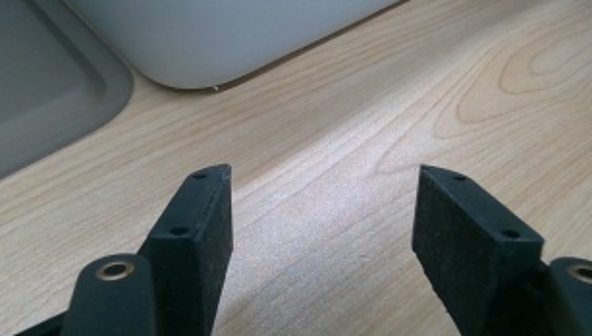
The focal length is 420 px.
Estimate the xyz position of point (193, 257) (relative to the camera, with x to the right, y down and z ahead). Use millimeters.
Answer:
(-17, 15, 69)

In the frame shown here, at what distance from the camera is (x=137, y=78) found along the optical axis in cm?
17.1

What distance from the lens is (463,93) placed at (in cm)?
17.8

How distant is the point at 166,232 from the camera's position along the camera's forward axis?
70 mm

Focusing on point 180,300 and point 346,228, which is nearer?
point 180,300

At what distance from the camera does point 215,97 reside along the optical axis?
16.7 centimetres

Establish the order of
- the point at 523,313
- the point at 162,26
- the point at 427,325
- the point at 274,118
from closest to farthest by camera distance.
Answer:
the point at 523,313, the point at 427,325, the point at 162,26, the point at 274,118

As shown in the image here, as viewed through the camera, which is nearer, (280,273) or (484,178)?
(280,273)

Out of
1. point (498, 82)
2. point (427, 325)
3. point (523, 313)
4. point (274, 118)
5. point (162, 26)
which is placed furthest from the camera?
point (498, 82)

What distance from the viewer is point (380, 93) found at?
0.175 metres

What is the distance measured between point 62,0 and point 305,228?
0.535 feet

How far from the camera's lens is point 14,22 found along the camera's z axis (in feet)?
0.607

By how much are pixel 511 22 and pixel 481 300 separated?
18.9 cm

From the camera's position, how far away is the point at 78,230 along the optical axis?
12.7 centimetres

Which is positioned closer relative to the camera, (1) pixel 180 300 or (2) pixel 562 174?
(1) pixel 180 300

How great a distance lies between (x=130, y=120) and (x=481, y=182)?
0.130m

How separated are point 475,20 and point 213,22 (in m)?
0.141

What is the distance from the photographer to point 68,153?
0.145 metres

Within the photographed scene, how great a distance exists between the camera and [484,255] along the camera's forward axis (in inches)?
2.82

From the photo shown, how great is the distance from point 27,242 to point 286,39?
119 millimetres

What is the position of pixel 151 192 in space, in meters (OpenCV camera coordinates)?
(-0.048, 0.008, 0.137)

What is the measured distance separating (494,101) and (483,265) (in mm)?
123

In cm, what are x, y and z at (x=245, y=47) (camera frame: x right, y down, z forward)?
(-1.9, -4.6, 16.0)
